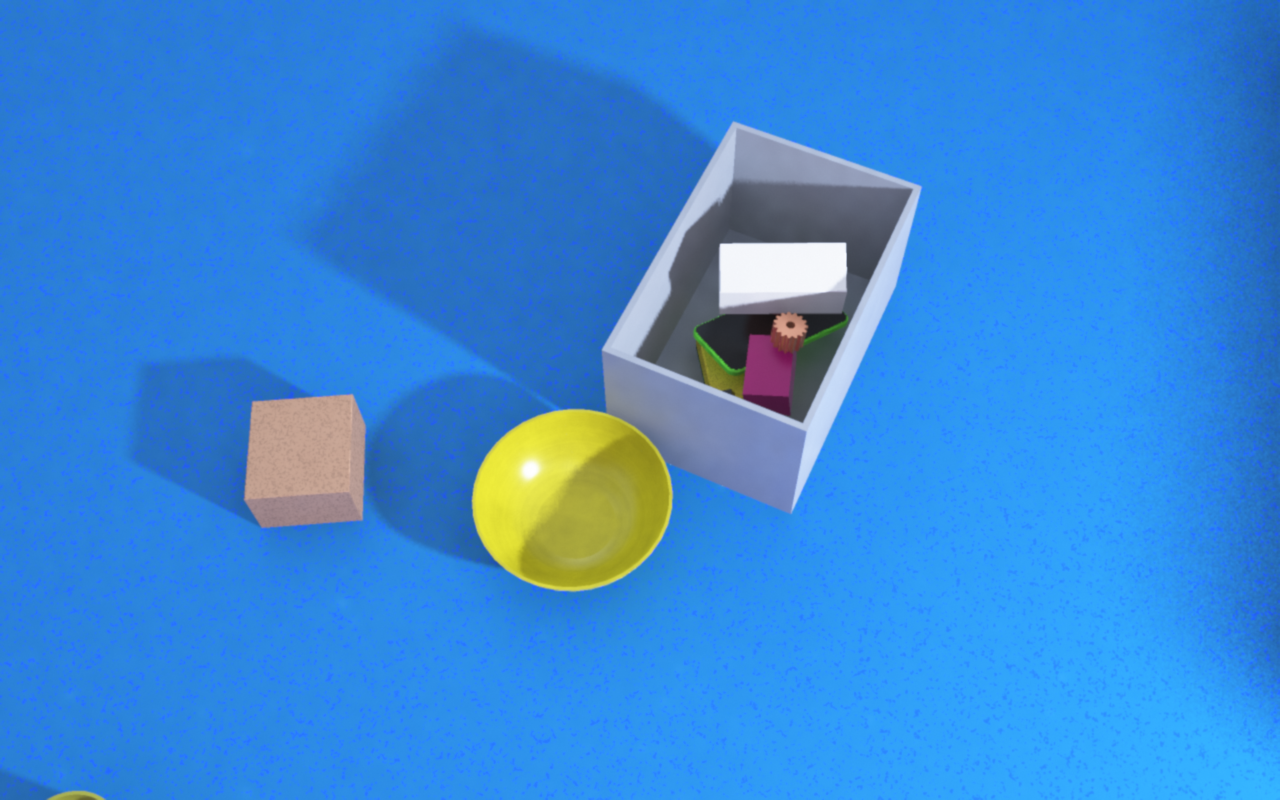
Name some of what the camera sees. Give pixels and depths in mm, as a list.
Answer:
- bowl (572, 500): 1310 mm
- gear (788, 332): 1254 mm

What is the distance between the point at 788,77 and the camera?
1.59 metres

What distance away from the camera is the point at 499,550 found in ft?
4.09

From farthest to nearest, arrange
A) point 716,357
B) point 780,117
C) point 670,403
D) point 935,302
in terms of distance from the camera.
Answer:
1. point 780,117
2. point 935,302
3. point 716,357
4. point 670,403

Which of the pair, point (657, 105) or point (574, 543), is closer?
point (574, 543)

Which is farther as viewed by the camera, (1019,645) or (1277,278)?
(1277,278)

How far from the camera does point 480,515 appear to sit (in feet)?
4.10

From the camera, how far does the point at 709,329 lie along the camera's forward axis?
52.84 inches

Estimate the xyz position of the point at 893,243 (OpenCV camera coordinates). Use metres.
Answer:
(0.241, -0.149, 1.255)

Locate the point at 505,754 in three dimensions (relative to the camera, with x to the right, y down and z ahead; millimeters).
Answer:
(-121, 319, 1189)

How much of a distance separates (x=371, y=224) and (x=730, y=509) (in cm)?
53.0

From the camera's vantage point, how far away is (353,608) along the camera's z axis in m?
1.26

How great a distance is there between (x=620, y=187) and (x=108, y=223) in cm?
58.1

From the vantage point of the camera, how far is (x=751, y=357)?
4.189 feet

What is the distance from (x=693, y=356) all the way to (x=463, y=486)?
27.7 cm

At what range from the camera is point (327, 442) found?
1277 mm

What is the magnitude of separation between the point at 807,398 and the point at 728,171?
0.25 meters

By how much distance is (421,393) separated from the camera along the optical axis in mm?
1379
